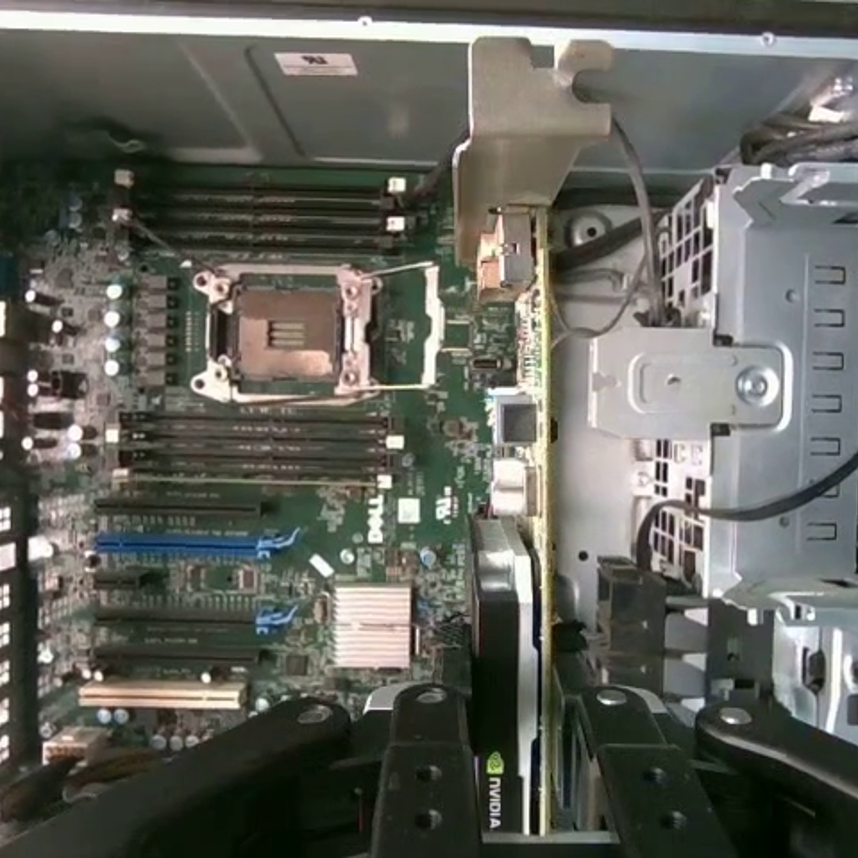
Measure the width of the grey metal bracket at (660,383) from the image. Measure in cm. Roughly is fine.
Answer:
The breadth of the grey metal bracket at (660,383) is about 5cm.
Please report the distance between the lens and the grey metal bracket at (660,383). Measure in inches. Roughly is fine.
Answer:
From the viewpoint of this photo, the grey metal bracket at (660,383) is 12in away.
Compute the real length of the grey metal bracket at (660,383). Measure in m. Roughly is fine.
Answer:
The length of the grey metal bracket at (660,383) is about 0.09m.
